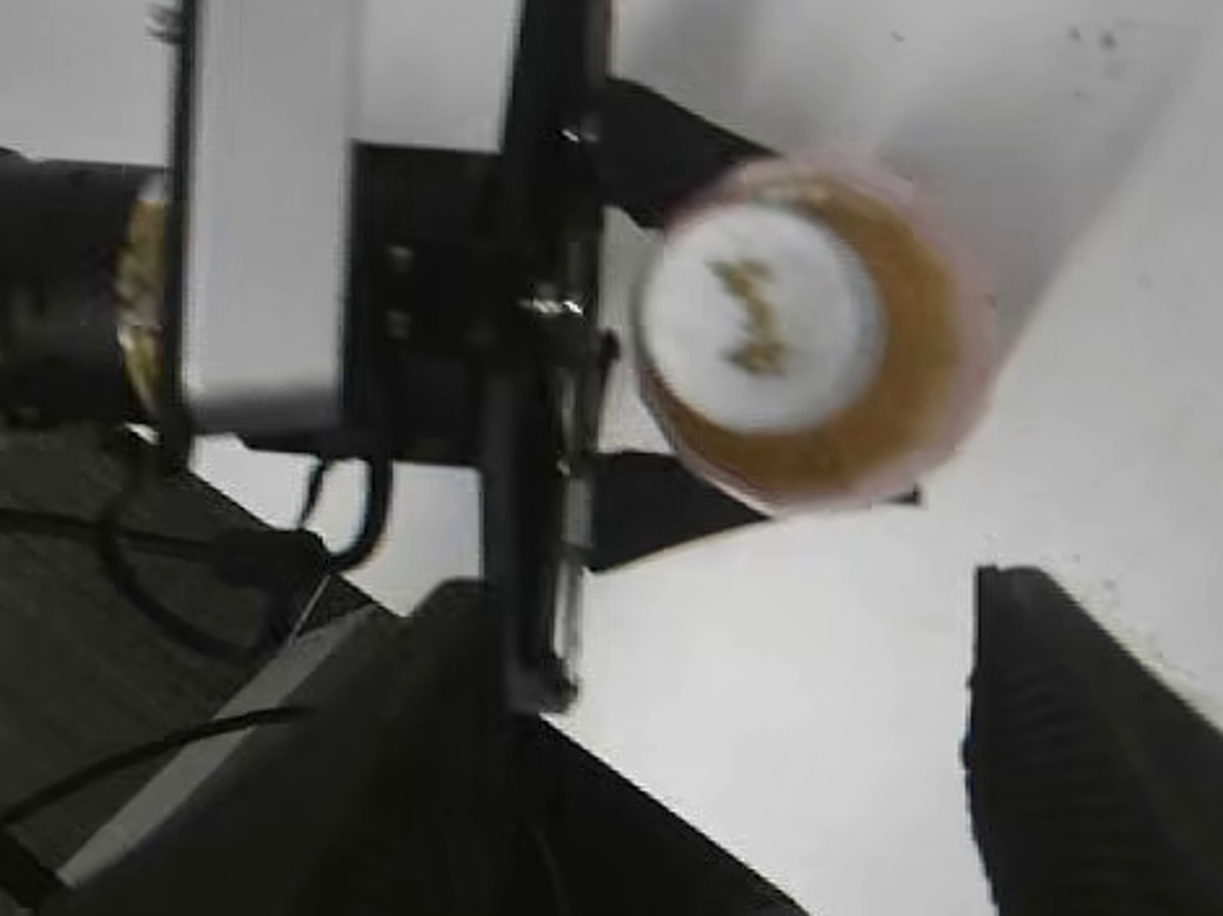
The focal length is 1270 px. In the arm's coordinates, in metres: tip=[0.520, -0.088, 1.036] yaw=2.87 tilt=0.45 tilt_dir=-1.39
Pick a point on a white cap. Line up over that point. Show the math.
White cap: at (761, 326)
Where the gripper would land: (905, 462)
Gap right in the image ≈ -0.005 m
Gap up in the image ≈ 0.034 m
Image right, in the arm's axes = (cos(yaw), sin(yaw)) = (cos(2.87), sin(2.87)) = (-0.963, 0.268)
Image up, in the arm's axes = (-sin(yaw), cos(yaw)) = (-0.268, -0.963)
Move = gap right × image right + gap up × image up = -0.005 × (-0.963, 0.268) + 0.034 × (-0.268, -0.963) = (-0.004, -0.034) m
New position = tip + move = (0.520, -0.088) + (-0.004, -0.034) = (0.516, -0.122) m
Length of the move = √((-0.004)² + (-0.034)²) = 0.034 m
Lined up before moving (within 0.02 m)? 0.034 ≥ 0.02, so no
